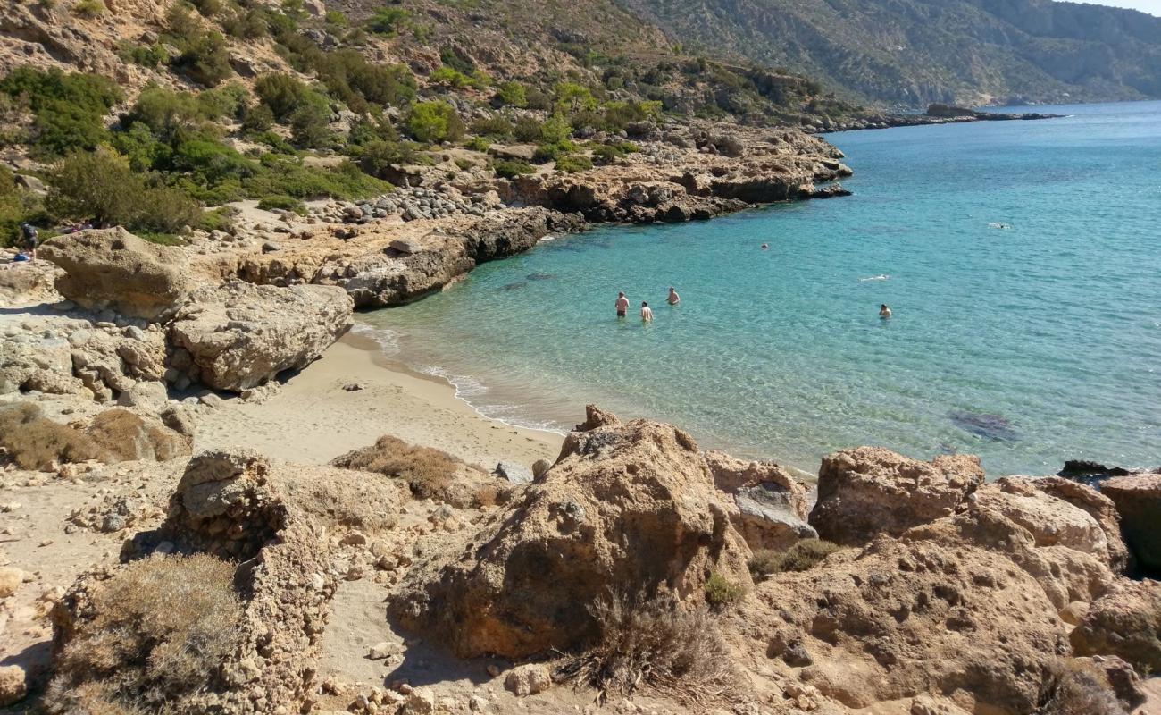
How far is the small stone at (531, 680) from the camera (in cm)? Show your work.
Endpoints: (503, 685), (550, 674)
True size ≈ 28.4 cm
Size in pixels = √((550 − 503)² + (685 − 674)²) = 48 px
Focal length ≈ 690 px
Depth = focal length × true size / size in pixels = 690 × 28.4 / 48 = 408.2 cm
